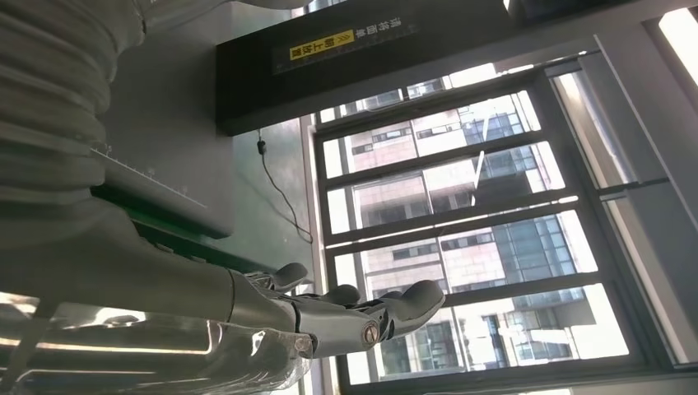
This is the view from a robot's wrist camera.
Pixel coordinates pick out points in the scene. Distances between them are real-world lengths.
- I'm wondering how far point (154, 109) is from point (697, 242).
- That's roughly 3.01 meters.
- need distance point (519, 203) to point (479, 34)
- Around 2.72 meters.
- Give me the range from the camera to point (519, 203).
- Estimated at 2.84 meters.
- Which is more close to camera, point (647, 285) or point (340, 236)?
- It looks like point (647, 285) is nearer.
- is the camera less than 1 meter away from point (479, 34)
Yes or no?
- yes
- If you measured from the camera, would point (118, 82) or point (697, 242) be closer?
- Point (118, 82) is in front.
